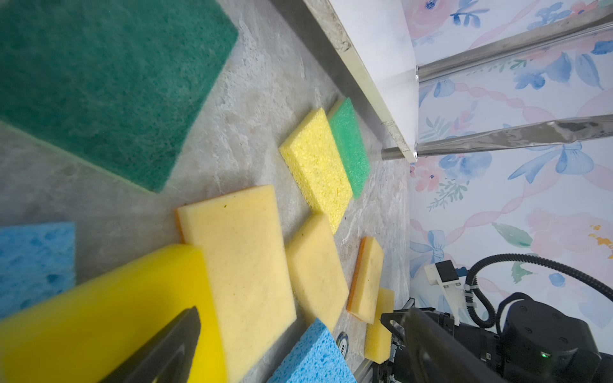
Prompt: Camera's view: is rightward or leftward the way to push the pale yellow sponge @ (309, 152) so it ends up touching the blue sponge @ (48, 256)?
Response: leftward

Prompt: A hand reaching in from which edge of the photo is more likely to knock the blue sponge @ (48, 256), right or left?
Response: left

Prompt: If the photo were flipped vertically, which side would the green sponge @ (111, 68) be on, left or right?
Response: left

Prompt: Is it wrong to say that the green sponge @ (111, 68) sits right of the pale yellow sponge @ (309, 152) from the camera's point of view?
Response: yes

